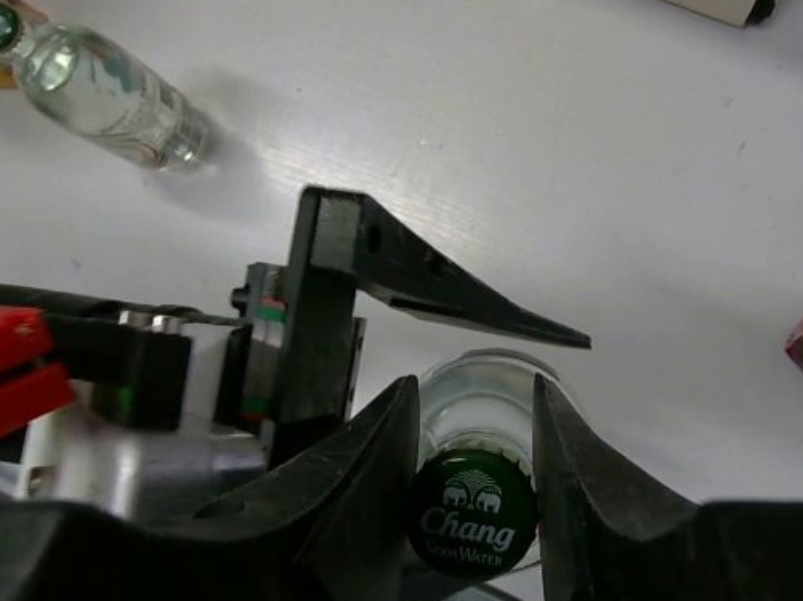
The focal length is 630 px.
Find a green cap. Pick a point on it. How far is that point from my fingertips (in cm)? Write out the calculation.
Where the fingertips would meet: pixel (474, 392), depth ≈ 14.9 cm
Green cap: pixel (472, 510), depth ≈ 11.9 cm
Ahead = object depth − fingertip depth = 11.9 − 14.9 = -3.0 cm
Right of the fingertips ≈ 0.1 cm
Down from the fingertips ≈ 1.9 cm
Distance = √(ahead² + right² + down²) = √((-3.0)² + 0.1² + 1.9²) = 3.6 cm
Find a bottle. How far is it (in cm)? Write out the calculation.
Position in the image: (72, 72)
Edge pixels: (59, 122), (112, 44)
Apparent size = √((112 − 59)² + (122 − 44)²) = 94 px
Actual size ≈ 5.9 cm
Depth = focal length × actual size ÷ apparent size = 630 × 5.9 ÷ 94 = 39.5 cm
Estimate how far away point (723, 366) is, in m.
0.459
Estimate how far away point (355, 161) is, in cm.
48.7
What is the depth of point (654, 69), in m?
0.479
